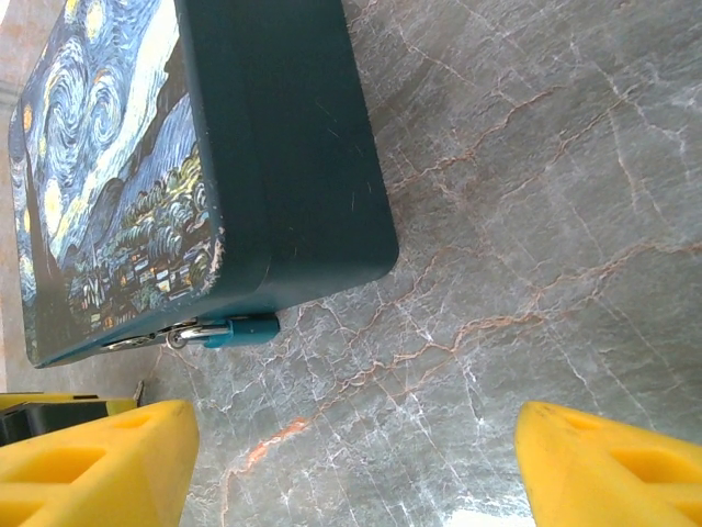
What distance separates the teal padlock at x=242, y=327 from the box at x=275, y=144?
9.2 cm
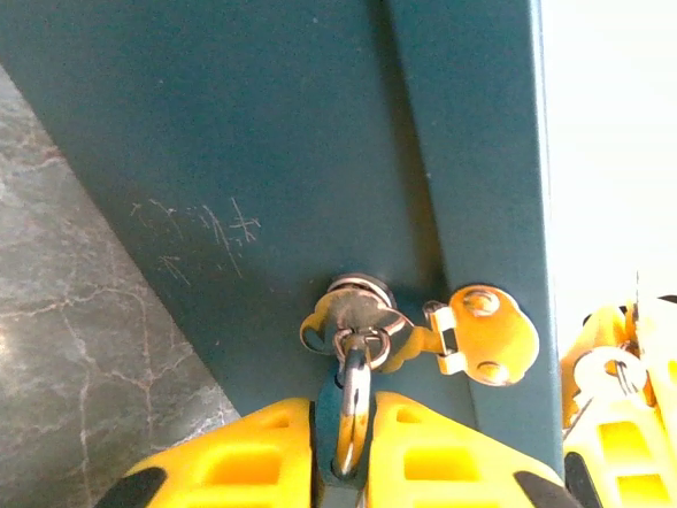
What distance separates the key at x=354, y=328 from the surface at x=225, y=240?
2.6 cm
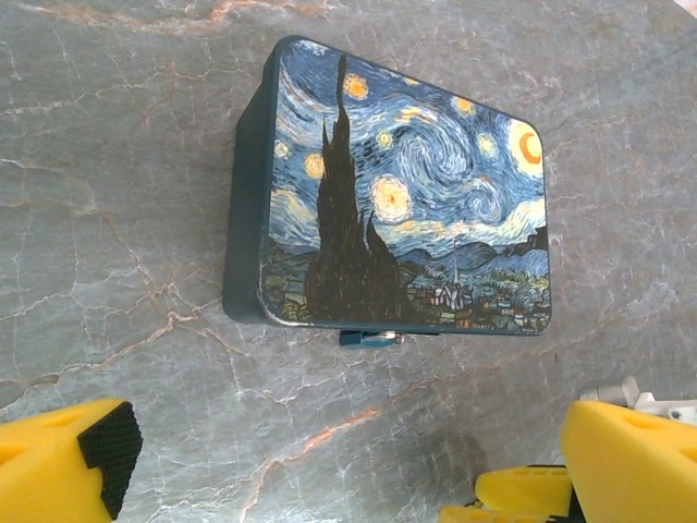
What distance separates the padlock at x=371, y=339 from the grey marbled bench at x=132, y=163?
15.6 cm
